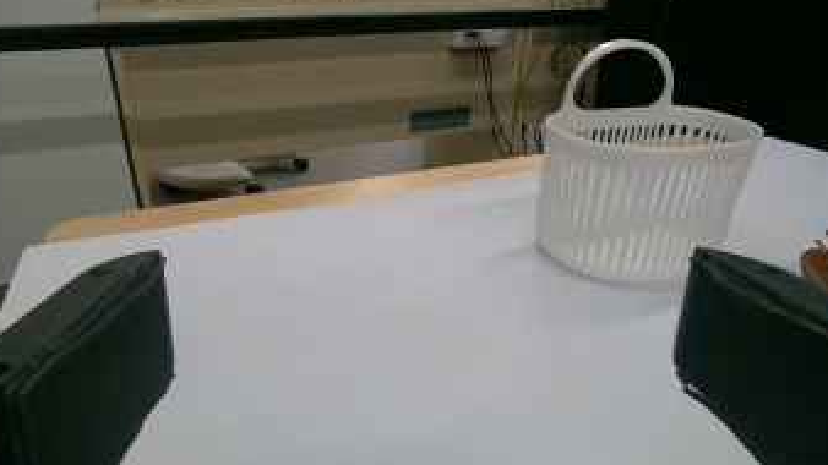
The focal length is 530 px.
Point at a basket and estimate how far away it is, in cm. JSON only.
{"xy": [647, 165], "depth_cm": 30.4}
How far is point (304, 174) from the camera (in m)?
2.202
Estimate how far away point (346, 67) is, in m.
1.475
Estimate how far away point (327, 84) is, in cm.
148.1
